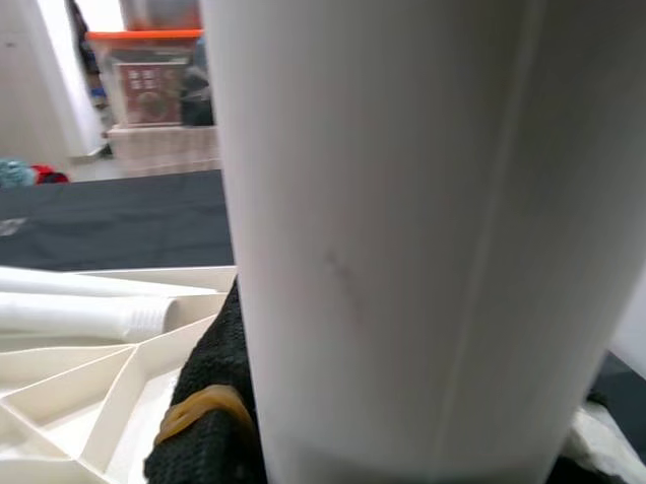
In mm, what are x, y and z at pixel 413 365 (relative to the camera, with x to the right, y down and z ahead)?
(12, 17, 55)

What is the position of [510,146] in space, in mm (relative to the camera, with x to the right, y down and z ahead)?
(19, -10, 42)

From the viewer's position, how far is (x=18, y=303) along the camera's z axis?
317mm

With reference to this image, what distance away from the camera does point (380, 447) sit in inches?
2.49

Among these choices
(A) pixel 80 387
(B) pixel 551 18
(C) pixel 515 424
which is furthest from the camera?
(A) pixel 80 387

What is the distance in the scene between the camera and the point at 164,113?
102.1 cm

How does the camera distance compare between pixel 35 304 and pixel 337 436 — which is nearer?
pixel 337 436

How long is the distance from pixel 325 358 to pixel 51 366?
12.35 inches

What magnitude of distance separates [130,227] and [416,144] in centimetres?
55.7

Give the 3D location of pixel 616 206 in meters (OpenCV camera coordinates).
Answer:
(0.034, -0.004, 0.047)

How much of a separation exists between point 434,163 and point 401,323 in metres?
0.021

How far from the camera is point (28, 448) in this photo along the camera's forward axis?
0.249m

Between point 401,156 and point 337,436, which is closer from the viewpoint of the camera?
point 401,156

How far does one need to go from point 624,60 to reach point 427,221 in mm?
24

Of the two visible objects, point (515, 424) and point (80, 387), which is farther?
point (80, 387)

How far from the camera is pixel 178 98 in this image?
3.314ft

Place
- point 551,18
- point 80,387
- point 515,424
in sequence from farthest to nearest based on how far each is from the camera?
1. point 80,387
2. point 515,424
3. point 551,18

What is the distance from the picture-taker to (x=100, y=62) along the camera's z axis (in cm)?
96.6

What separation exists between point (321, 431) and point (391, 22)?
0.189ft

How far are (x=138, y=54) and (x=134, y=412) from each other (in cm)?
94.1

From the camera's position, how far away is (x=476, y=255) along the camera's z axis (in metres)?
0.047

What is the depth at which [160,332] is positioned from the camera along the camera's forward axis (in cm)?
31.9

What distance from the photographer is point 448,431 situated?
0.198 ft
